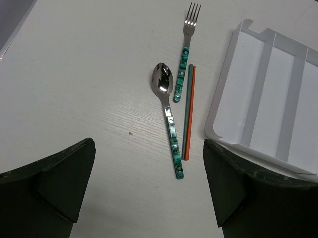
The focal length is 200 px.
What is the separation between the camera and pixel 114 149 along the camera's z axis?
33.8 centimetres

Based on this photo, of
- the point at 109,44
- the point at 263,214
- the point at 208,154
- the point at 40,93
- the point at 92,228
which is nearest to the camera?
the point at 263,214

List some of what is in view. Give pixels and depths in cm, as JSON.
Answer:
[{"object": "teal-handled spoon", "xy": [168, 119], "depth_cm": 36.0}, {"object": "orange stick", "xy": [191, 113], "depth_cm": 37.2}, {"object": "teal stick", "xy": [188, 99], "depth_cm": 37.9}, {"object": "teal-handled fork", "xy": [186, 50], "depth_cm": 39.4}]

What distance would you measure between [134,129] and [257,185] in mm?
292

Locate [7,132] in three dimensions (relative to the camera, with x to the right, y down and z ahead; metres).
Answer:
(-0.239, 0.020, 0.313)

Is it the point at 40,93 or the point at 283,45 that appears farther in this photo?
the point at 283,45

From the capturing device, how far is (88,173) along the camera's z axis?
13.8 cm

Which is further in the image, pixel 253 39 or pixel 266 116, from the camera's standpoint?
pixel 253 39

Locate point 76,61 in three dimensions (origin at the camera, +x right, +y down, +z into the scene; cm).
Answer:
(-14.5, -11.0, 35.5)

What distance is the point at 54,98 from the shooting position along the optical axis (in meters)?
0.336

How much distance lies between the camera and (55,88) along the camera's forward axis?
13.35 inches

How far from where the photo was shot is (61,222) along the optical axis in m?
0.098

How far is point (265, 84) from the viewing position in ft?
1.372

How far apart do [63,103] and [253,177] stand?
0.332 metres

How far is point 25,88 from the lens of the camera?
0.330m

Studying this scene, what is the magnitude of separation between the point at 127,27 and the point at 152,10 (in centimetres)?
6.9

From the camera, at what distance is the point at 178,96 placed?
0.373 meters

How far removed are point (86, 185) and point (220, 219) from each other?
0.088 meters
